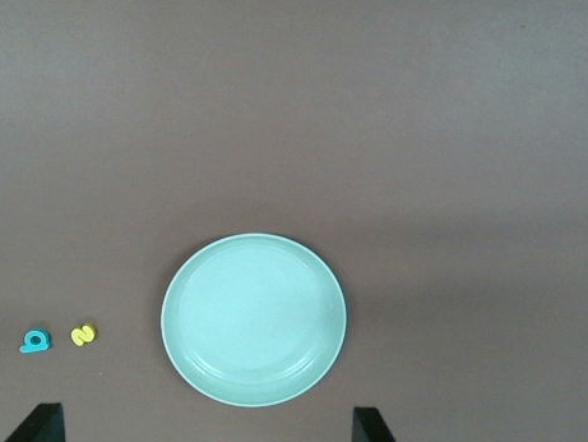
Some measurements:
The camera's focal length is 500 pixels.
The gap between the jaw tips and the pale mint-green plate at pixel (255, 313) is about 15 in.
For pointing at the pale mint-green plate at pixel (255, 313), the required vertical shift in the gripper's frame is down.
